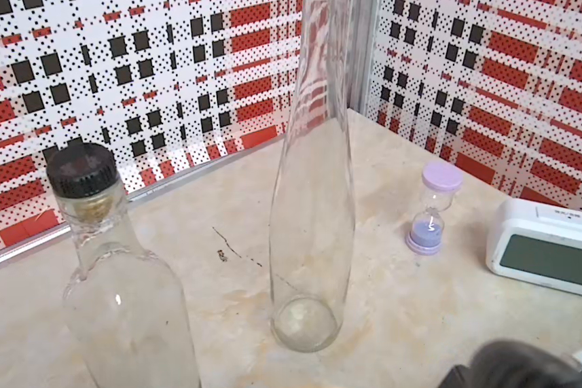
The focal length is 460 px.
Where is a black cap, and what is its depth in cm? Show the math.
Pixel: (83, 166)
Opposite edges: (50, 180), (112, 156)
Size in the image = sqrt((112 - 50)^2 + (180 - 156)^2) = 66 px
Real size ≈ 2.8 cm
Distance = focal length * real size / size in the image = 460 * 2.8 / 66 = 19.5 cm
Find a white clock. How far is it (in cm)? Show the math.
Pixel: (572, 251)
Opposite edges: (551, 286), (569, 210)
Size in the image = sqrt((569 - 551)^2 + (286 - 210)^2) = 78 px
Real size ≈ 8.3 cm
Distance = focal length * real size / size in the image = 460 * 8.3 / 78 = 48.9 cm
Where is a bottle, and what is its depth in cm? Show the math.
Pixel: (123, 296)
Opposite edges: (72, 334), (181, 287)
Size in the image = sqrt((181 - 72)^2 + (334 - 287)^2) = 119 px
Real size ≈ 6.4 cm
Distance = focal length * real size / size in the image = 460 * 6.4 / 119 = 24.7 cm
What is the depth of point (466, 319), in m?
0.493
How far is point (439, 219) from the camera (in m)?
0.543
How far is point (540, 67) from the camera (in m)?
0.596
